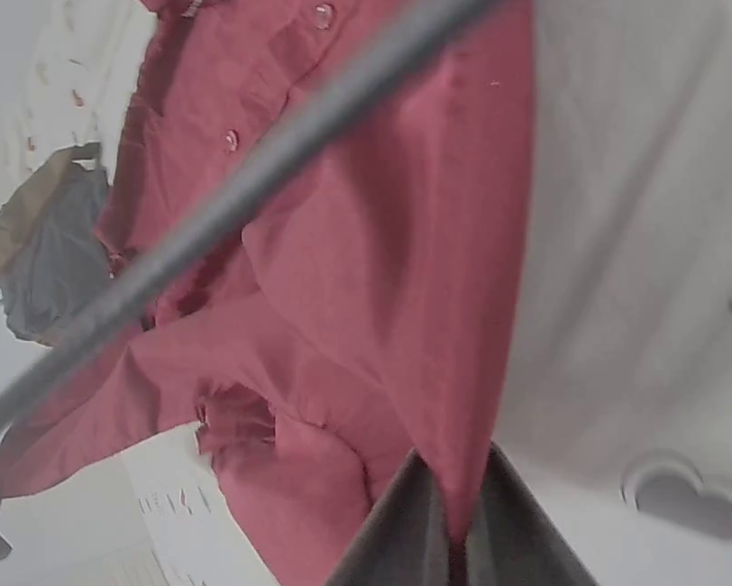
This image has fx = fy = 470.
Q1. What depth does the camera see the surface at column 633, row 256 at? Answer in centimeters.
A1. 12.6 cm

Q2. distance from camera to the surface at column 696, row 442? Answer in centimeters.
A2. 12.2 cm

Q3. What is the distance between the camera and the surface at column 314, row 68? Answer in centimeters.
A3. 19.7 cm

Q4. Which is closer to where the photo was taken from, the surface at column 608, row 7 or the surface at column 544, row 202?
A4. the surface at column 608, row 7

Q5. Camera-to-surface at column 670, row 517 range? Answer in centimeters.
A5. 13.4 cm

Q6. Find the distance between the surface at column 696, row 442 and the surface at column 685, row 504. Answer in centimeters.
A6. 2.5 cm

